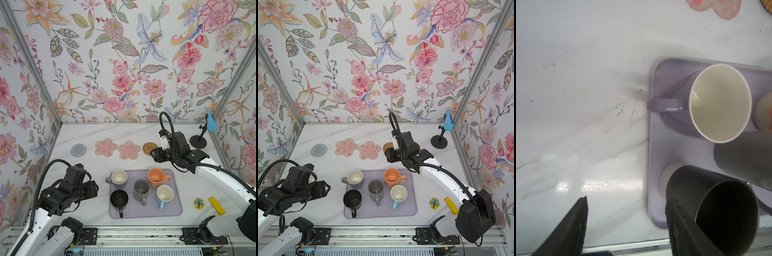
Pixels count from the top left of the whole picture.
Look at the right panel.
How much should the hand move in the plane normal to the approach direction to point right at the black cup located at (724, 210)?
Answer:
right 13.3 centimetres; down 10.0 centimetres
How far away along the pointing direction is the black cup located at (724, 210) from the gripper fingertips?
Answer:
6.4 centimetres
